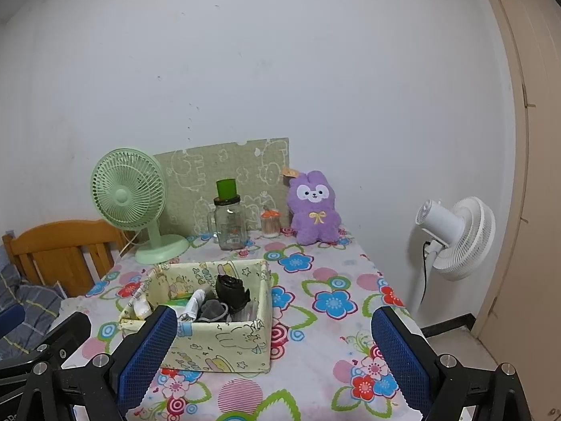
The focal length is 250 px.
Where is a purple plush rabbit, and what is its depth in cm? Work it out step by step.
Location: (316, 207)
Edges: (290, 211), (335, 205)
Span in pixels = sqrt((335 - 290)^2 + (211 - 205)^2) = 45 px
Actual span ≈ 12.7 cm
Depth = focal length * actual span / span in pixels = 250 * 12.7 / 45 = 70.6 cm
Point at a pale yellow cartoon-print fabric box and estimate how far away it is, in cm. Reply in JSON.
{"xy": [228, 345], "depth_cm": 27.0}
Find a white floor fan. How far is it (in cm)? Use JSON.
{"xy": [455, 237], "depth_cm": 61.7}
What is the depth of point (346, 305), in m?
0.413
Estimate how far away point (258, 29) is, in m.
0.541
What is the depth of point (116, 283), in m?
0.532
